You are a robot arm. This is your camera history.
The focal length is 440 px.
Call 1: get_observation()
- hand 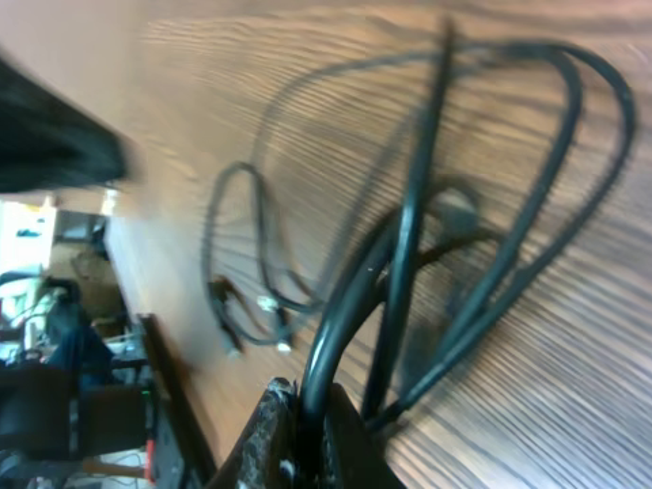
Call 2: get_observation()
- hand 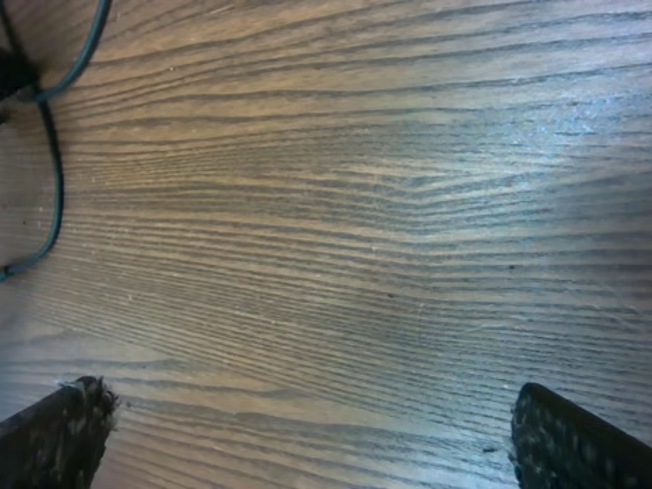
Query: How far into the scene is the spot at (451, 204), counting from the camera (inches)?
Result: 5.8in
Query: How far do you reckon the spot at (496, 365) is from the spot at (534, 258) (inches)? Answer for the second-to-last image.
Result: 1.8in
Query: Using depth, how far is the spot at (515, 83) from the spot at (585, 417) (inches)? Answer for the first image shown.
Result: 5.1in
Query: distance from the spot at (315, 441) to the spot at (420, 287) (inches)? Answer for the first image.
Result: 5.6in
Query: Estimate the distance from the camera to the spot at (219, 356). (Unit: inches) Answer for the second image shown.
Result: 8.5in
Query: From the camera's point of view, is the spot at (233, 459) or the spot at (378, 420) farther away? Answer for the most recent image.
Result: the spot at (233, 459)
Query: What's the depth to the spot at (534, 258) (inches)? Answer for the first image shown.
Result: 6.6in
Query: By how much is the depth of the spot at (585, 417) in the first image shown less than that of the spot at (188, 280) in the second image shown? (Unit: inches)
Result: 2.8in
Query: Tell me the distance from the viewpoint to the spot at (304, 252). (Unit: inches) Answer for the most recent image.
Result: 7.1in
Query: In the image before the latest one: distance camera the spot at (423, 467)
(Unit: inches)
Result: 7.8in
